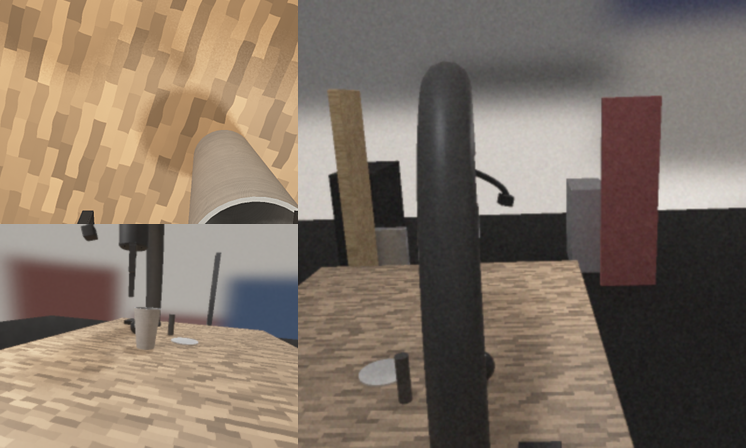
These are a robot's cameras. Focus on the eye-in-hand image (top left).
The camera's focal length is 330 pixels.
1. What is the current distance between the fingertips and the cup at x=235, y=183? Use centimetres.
Roughly 5.5 cm
